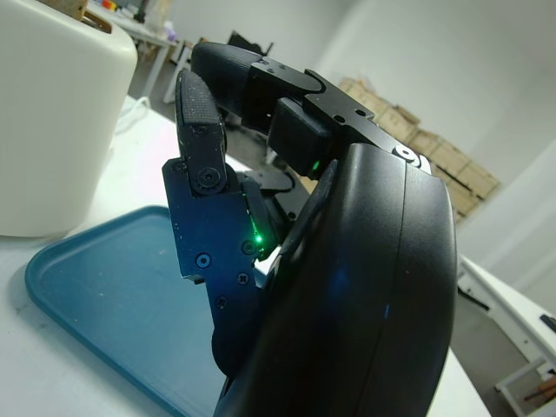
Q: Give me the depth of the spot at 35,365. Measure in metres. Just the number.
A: 0.15
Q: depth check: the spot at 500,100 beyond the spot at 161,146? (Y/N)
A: Y
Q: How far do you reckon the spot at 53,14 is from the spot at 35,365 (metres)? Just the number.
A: 0.20
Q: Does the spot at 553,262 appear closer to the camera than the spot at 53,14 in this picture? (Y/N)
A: N
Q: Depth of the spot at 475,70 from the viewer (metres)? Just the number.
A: 2.83
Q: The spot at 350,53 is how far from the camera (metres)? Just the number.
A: 3.03
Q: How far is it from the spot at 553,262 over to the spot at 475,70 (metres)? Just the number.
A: 2.12
